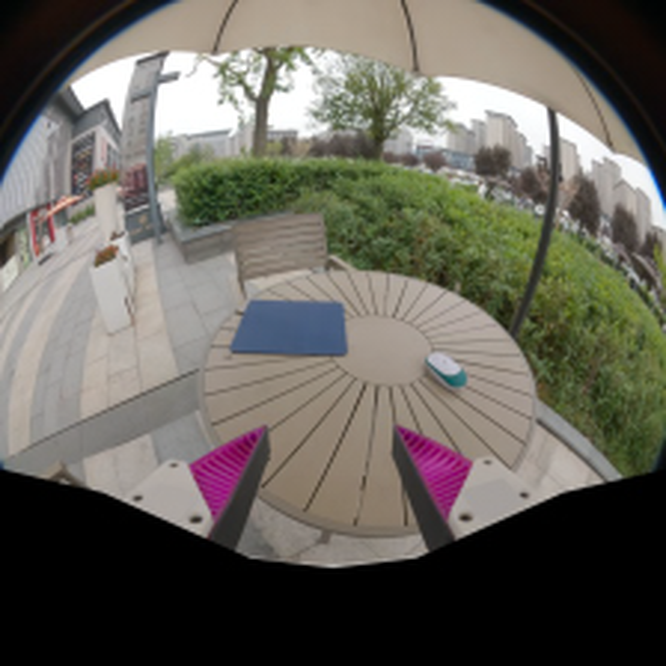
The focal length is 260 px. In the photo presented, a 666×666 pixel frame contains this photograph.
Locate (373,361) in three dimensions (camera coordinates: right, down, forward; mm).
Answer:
(83, 61, 539)

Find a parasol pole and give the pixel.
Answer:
(548,215)

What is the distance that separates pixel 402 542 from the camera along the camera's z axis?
0.75 metres

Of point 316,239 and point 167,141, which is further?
point 167,141

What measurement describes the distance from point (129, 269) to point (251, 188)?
1892 mm

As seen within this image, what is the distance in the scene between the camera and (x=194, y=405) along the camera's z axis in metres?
1.24

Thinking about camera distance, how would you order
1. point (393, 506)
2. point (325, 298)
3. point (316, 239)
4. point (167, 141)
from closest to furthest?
point (393, 506) < point (325, 298) < point (316, 239) < point (167, 141)

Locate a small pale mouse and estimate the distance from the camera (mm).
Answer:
[444, 370], 484 mm

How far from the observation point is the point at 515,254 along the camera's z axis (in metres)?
1.42

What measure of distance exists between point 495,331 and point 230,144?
5.79m

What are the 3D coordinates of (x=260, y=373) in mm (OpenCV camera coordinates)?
(-144, 81, 495)

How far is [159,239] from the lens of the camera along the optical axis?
3451 millimetres

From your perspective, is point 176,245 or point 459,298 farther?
point 176,245

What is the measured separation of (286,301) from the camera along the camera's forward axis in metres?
0.70

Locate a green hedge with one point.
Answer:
(447, 224)

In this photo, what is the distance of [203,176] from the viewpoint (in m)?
2.50

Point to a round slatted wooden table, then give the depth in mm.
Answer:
(373,417), 427 mm

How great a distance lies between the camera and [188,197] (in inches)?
102.21

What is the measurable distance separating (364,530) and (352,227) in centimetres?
262.7

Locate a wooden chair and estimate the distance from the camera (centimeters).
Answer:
(280, 248), 120.9 centimeters

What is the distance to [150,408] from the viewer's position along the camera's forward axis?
3.833 ft

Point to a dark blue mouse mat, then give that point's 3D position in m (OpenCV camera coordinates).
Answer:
[292,328], at (-0.095, -0.008, 0.611)

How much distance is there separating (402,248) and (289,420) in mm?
2105
